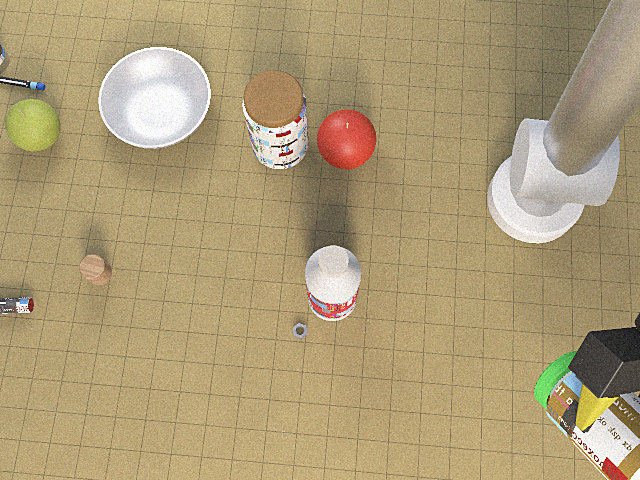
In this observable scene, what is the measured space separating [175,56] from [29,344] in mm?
403

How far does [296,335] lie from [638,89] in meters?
0.449

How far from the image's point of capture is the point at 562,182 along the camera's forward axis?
2.482 feet

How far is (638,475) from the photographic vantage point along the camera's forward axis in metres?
0.520

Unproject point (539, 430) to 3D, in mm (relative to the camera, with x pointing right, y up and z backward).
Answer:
(250, -217, -826)

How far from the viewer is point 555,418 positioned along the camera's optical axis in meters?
0.583

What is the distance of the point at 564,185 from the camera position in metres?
0.758

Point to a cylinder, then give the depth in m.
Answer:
[95, 269], 0.851 m

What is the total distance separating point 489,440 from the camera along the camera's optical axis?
82.3 cm

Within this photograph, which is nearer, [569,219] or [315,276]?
[315,276]

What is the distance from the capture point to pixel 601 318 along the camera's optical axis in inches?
33.96

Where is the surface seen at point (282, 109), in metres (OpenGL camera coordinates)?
(-0.041, 0.144, -0.803)

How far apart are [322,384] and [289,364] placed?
4.5cm

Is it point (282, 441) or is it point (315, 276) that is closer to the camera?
point (315, 276)

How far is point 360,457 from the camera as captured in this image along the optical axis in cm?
81.9

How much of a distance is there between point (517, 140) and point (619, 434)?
1.231 ft

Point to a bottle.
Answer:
[332, 282]

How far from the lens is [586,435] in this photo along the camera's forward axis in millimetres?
554

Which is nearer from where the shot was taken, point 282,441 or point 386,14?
point 282,441
